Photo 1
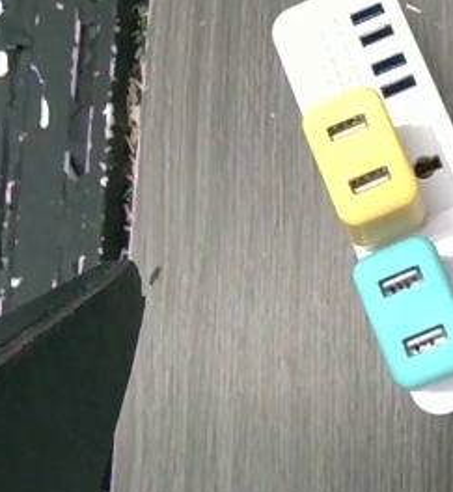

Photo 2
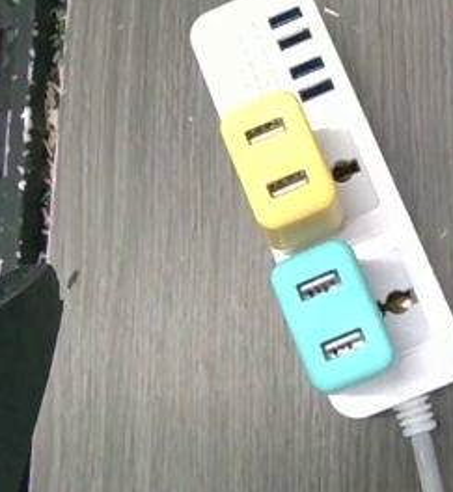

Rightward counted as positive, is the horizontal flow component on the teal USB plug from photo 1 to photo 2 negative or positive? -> Negative
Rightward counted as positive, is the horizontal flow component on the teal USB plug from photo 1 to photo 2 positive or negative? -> Negative
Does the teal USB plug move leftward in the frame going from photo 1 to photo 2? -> Yes
